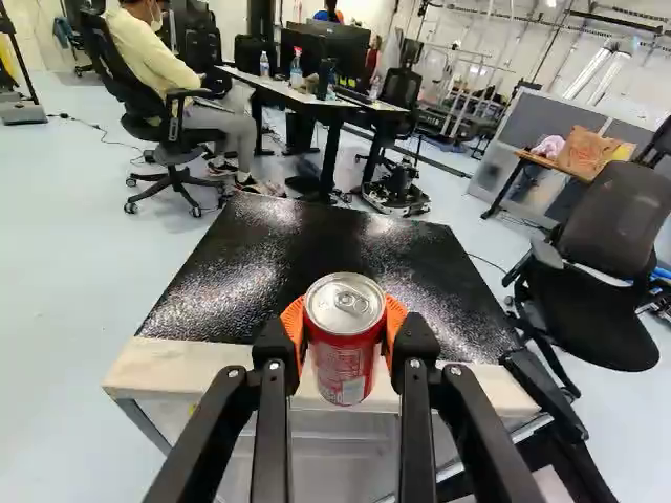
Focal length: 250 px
Looking at this photo, is point column 231, row 282 farther from the camera than point column 569, row 150?
(A) Yes
(B) No
B
Which is the far one, point column 83, row 222 or point column 398, row 359?
(A) point column 398, row 359
(B) point column 83, row 222
B
Distance from point column 561, row 169 to point column 198, row 475?
(A) 5.43 m
(B) 9.78 m
(C) 3.02 m
(D) 1.68 m
C
Is point column 561, row 169 nearer the camera than point column 198, row 475, or is it the reverse?
(A) point column 561, row 169
(B) point column 198, row 475
B
Depth reading at point column 161, row 156?
(A) 3.42 m
(B) 1.61 m
(C) 15.40 m
(D) 7.25 m
B
What is the distance between point column 231, row 282 and point column 161, row 156, measured point to point?
(A) 1.81 m
(B) 1.09 m
(C) 0.40 m
(D) 0.66 m
A
